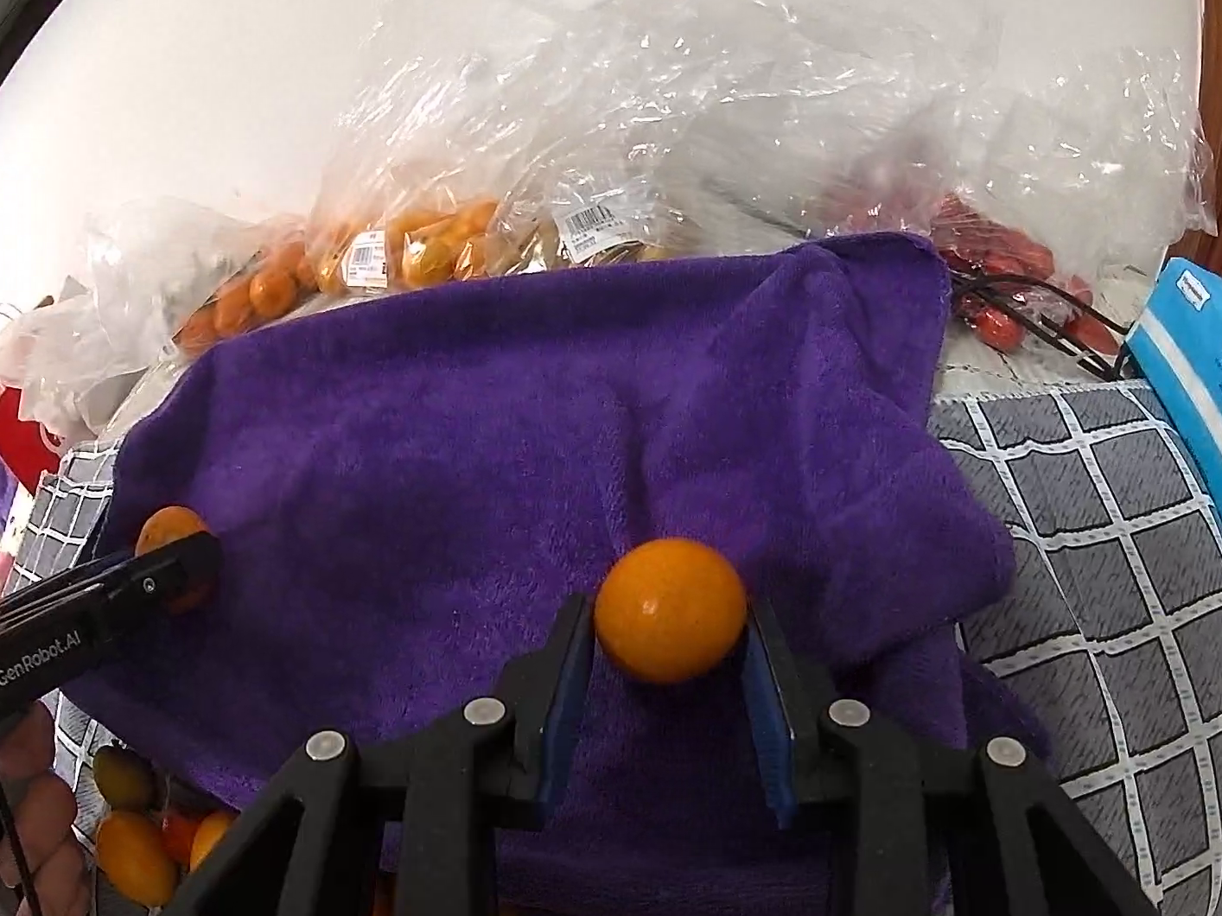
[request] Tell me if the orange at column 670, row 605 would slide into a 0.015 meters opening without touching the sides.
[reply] No
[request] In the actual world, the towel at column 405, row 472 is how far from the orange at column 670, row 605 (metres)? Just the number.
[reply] 0.128
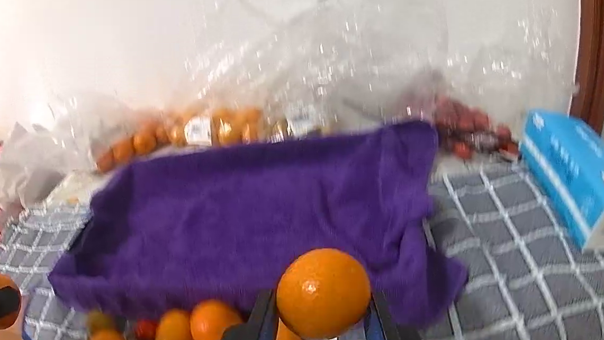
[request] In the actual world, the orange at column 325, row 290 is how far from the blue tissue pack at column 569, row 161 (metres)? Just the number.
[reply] 0.270
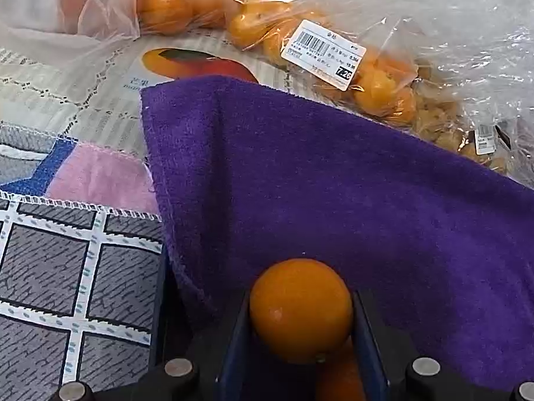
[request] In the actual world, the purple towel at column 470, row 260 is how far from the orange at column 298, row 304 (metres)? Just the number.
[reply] 0.161
